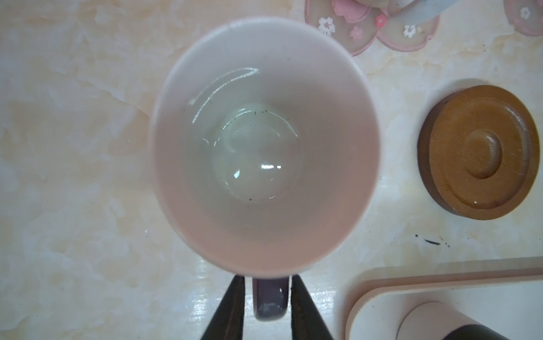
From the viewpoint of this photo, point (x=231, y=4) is 16.0 centimeters away.
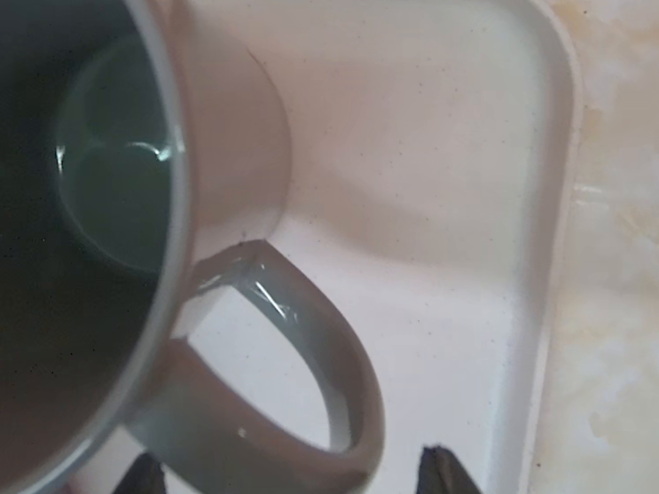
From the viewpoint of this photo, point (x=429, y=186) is 17.7 centimeters away.
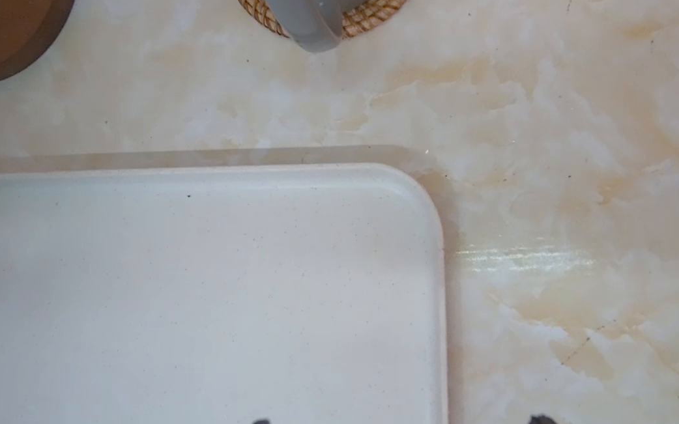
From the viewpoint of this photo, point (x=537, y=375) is 19.0 centimeters away.
